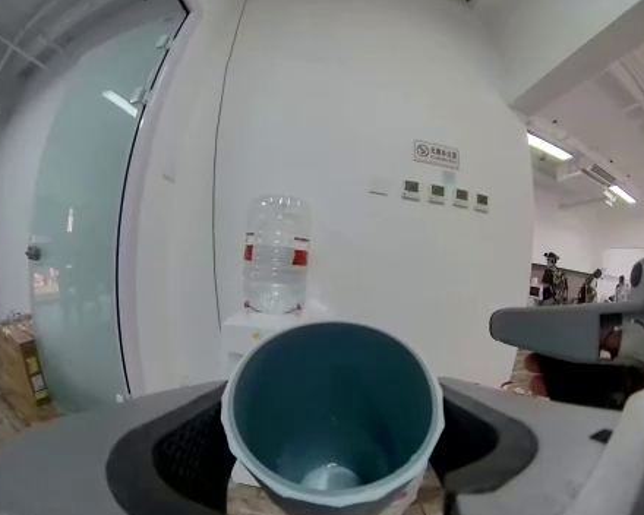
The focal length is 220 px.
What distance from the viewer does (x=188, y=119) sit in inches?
37.93

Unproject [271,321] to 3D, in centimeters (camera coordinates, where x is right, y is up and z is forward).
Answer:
(-18.6, -23.2, 77.6)

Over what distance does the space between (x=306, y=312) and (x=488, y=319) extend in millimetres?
985

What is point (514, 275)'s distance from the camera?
0.999m

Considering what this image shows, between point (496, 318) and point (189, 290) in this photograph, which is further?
point (189, 290)

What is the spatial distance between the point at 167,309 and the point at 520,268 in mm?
1932

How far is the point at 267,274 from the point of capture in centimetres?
76.1

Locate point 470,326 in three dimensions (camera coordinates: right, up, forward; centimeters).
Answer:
(79.1, -36.7, 100.1)

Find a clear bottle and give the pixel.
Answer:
[274,256]

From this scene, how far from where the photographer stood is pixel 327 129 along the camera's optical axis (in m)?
0.998

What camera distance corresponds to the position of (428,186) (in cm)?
100.0

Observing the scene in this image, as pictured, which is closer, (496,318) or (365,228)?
(496,318)

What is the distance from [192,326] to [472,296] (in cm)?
144.0

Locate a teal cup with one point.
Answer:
[331, 422]

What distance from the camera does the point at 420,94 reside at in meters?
0.998

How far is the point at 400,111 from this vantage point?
39.31 inches

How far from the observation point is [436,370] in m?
0.998

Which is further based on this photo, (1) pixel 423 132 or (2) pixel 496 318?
(1) pixel 423 132

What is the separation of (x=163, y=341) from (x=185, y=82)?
4.336ft
